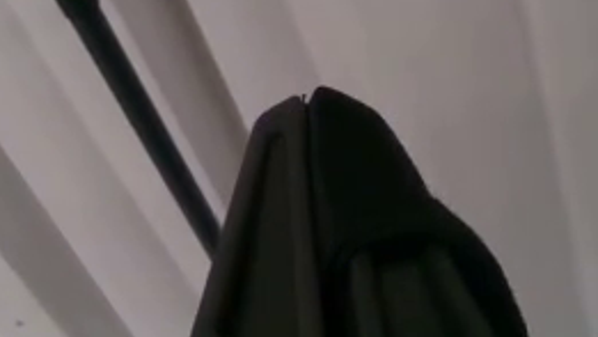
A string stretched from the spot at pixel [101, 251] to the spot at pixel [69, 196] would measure 4.6 in.
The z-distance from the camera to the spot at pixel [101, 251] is 46.6 in.
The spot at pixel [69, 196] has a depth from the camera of 44.0 in.
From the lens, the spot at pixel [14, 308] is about 50.3 in away.
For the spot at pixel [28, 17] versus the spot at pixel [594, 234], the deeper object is the spot at pixel [594, 234].
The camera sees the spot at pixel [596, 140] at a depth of 39.0 in.
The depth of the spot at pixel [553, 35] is 35.0 in.
